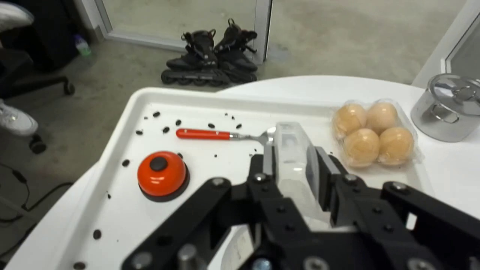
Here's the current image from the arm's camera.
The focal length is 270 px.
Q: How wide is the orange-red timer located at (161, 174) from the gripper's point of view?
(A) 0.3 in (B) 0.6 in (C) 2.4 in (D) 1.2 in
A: C
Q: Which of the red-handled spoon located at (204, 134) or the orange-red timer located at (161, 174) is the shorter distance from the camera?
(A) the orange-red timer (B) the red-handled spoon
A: A
